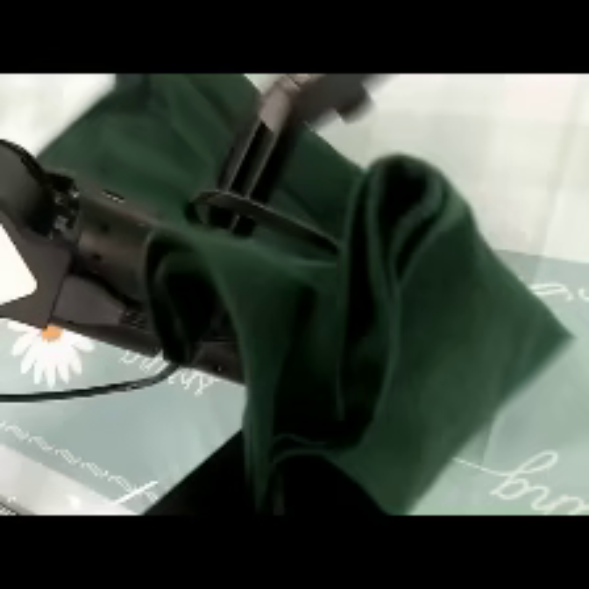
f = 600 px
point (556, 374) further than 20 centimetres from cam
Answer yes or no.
Yes.

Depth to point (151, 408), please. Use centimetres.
The camera is 50.9 centimetres from point (151, 408).

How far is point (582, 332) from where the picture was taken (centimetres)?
Maybe 35.1 centimetres.

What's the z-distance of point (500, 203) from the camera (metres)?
Looks like 0.373 metres.

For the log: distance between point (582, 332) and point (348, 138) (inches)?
Just about 7.8 inches.

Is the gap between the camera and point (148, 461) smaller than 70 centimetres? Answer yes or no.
Yes.

